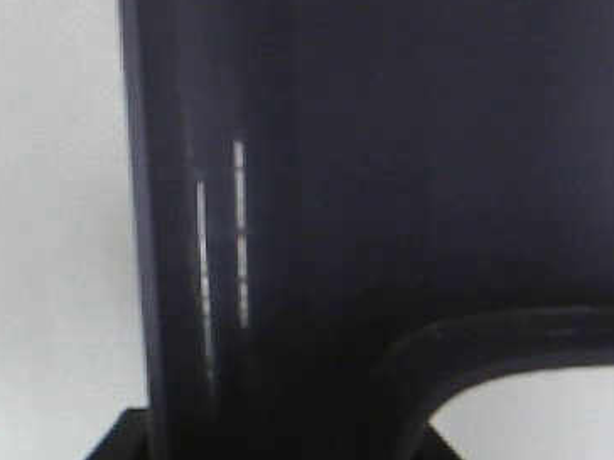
1. What's the distance from my viewpoint to pixel [520, 410] in meters?
approx. 0.184 m
2. Estimate the distance between the camera and pixel [559, 449]. Measure in meters.
approx. 0.187 m
3. What's the distance from my viewpoint to pixel [83, 282] in meters?
approx. 0.173 m
4. Under 0.3 m from the camera, pixel [565, 398]? Answer yes or no.
yes
5. Estimate how far pixel [83, 282] lies from pixel [520, 410] in the physical scene. Measure in meters.
approx. 0.098 m
